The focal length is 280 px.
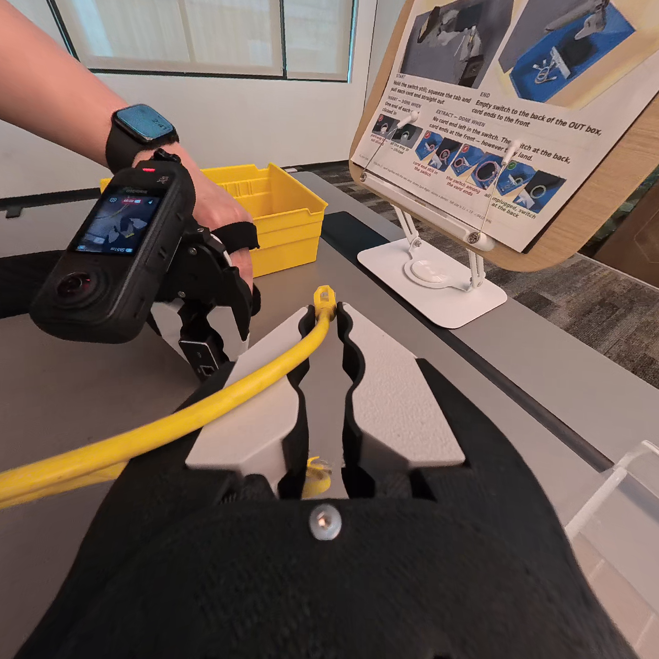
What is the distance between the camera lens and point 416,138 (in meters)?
0.344

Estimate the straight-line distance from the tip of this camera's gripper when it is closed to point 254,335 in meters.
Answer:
0.227

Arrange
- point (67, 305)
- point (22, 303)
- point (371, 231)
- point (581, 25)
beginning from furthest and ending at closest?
1. point (371, 231)
2. point (22, 303)
3. point (581, 25)
4. point (67, 305)

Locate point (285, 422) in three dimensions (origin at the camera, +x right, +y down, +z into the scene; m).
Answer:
(-0.012, 0.025, 0.074)

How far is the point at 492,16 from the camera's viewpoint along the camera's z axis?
272 millimetres

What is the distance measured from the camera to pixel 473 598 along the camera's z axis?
42mm

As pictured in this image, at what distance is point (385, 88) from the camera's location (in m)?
0.376

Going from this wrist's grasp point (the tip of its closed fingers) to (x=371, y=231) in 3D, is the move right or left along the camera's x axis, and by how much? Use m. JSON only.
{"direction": "right", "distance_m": 0.091}

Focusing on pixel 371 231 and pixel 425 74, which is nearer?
pixel 425 74

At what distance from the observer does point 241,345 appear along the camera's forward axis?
256mm

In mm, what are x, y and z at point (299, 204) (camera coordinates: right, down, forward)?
(-53, -217, 480)

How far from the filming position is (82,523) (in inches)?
8.39

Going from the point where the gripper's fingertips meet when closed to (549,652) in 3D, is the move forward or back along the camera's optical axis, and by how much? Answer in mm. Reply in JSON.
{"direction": "back", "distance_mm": 117}

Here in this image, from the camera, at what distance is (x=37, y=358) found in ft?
1.024

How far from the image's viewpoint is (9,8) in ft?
0.651

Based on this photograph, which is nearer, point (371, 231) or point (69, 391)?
point (69, 391)

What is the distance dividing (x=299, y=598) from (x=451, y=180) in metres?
0.371

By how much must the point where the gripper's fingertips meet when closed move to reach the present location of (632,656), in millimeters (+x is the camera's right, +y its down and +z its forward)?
(45, 59, -114)

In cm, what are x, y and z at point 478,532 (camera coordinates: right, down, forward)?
(2.6, 3.6, 4.9)

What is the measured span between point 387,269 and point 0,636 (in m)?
0.527

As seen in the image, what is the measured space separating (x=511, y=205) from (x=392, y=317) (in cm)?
18.8

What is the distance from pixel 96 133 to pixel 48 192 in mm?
2832

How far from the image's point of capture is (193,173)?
23.4 centimetres

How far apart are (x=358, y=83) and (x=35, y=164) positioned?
2.901 m

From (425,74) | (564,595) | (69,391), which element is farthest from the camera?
(425,74)

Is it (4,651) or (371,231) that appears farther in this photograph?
(371,231)

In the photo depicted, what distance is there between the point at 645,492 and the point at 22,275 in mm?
762
